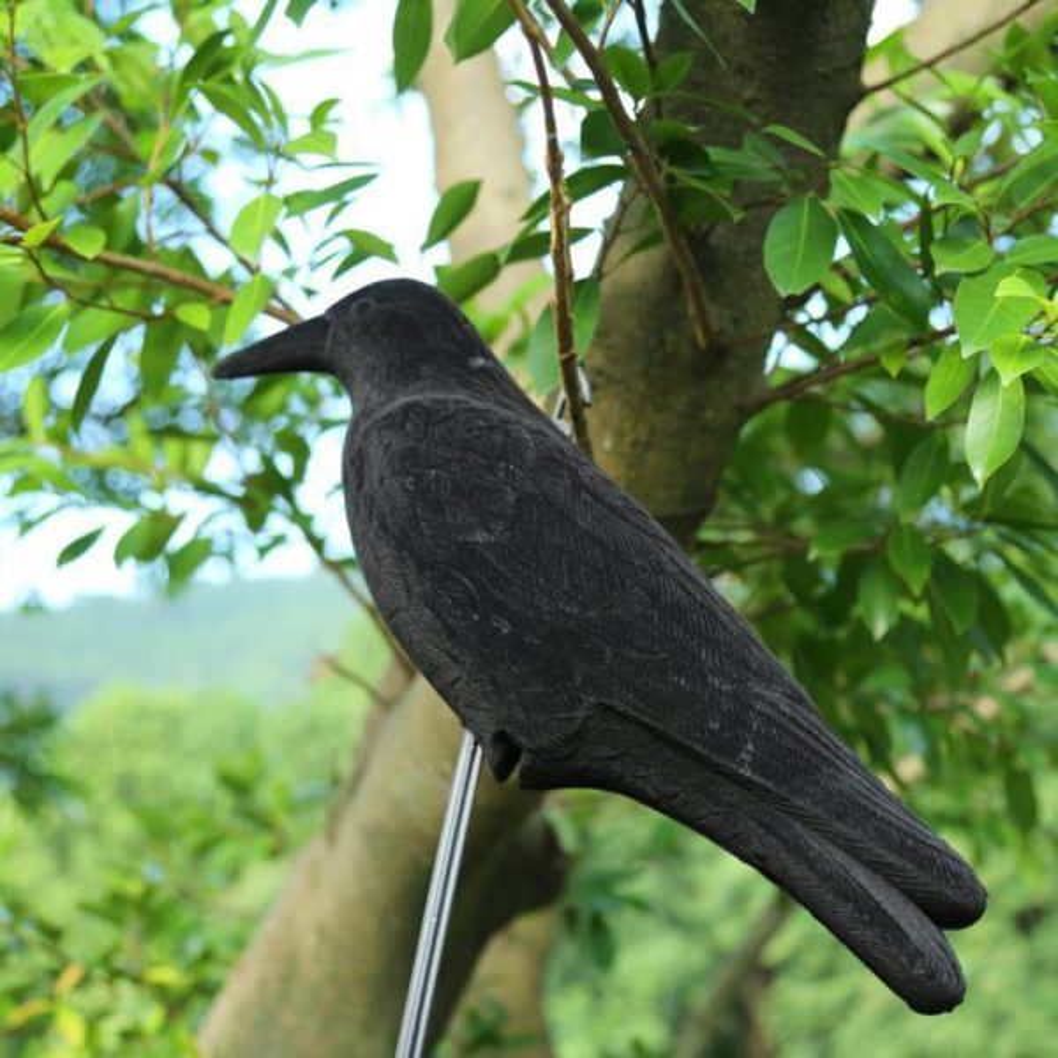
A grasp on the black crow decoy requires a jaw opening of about 10.3cm.
